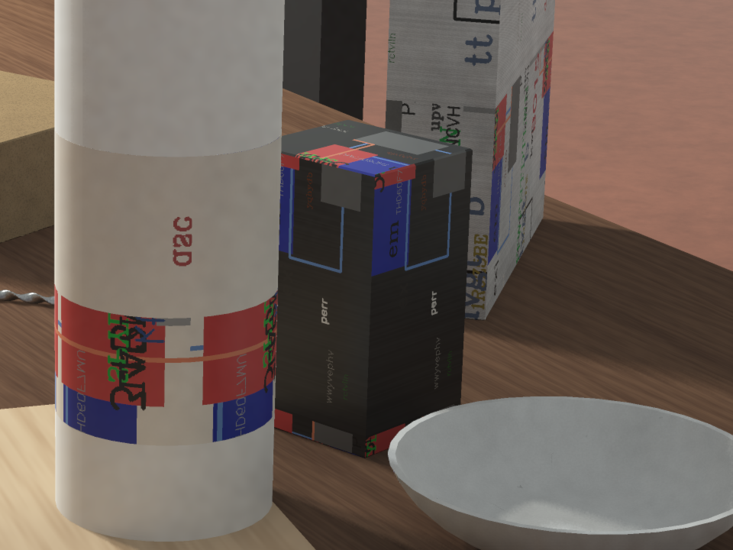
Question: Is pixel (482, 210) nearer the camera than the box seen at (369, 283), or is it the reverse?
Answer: the box seen at (369, 283)

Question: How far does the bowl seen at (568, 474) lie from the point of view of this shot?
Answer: approx. 1082 mm

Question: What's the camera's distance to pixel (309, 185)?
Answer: approx. 1101 mm

